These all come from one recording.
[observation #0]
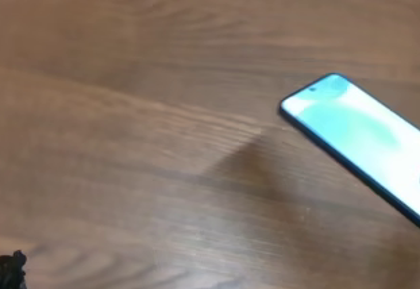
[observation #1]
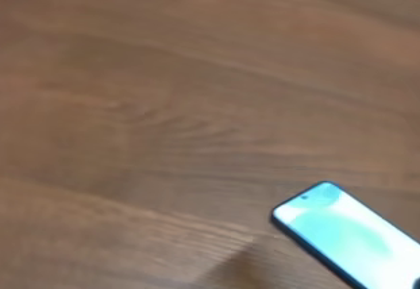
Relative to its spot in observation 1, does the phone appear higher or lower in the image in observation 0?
Higher.

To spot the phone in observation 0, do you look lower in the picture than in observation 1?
No.

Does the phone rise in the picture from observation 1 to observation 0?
Yes.

